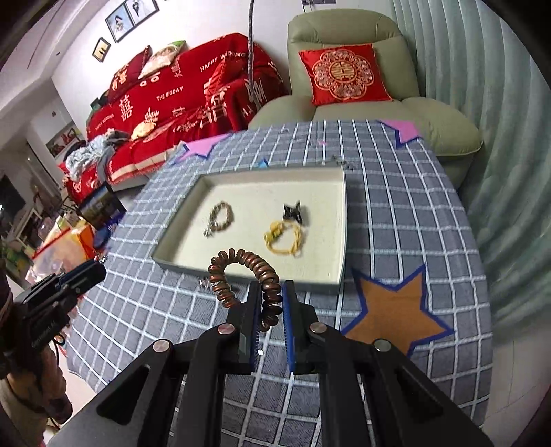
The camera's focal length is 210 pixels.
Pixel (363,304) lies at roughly 0.22m from the camera.
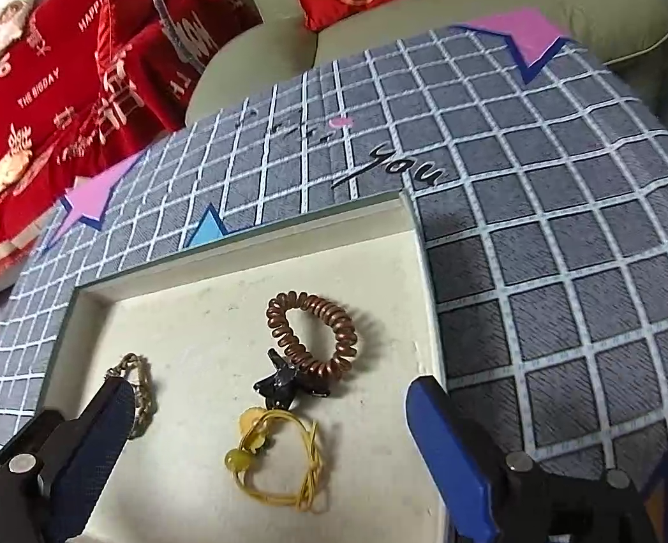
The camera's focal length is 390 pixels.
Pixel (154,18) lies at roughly 0.91m from the camera.
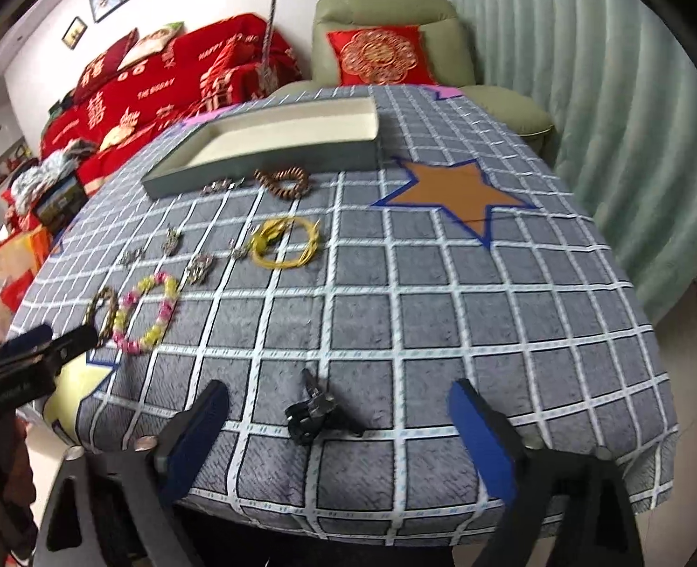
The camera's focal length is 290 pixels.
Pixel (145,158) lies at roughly 0.46m from the camera.
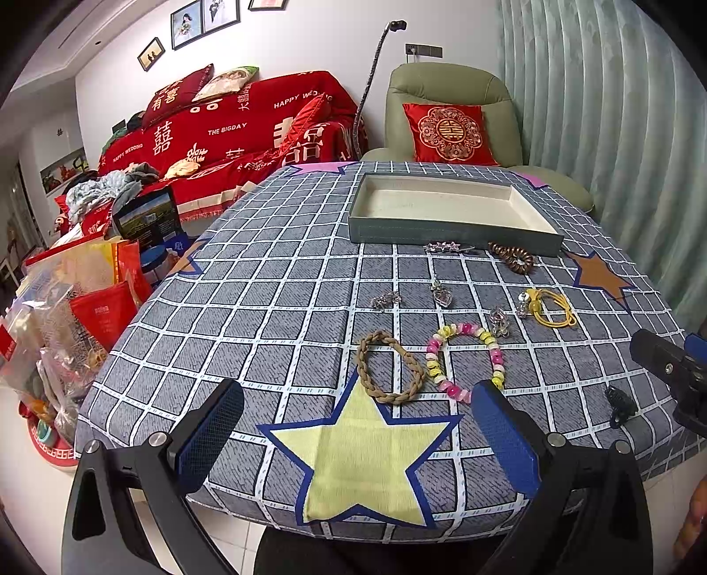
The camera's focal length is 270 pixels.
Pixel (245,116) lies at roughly 1.39m from the camera.
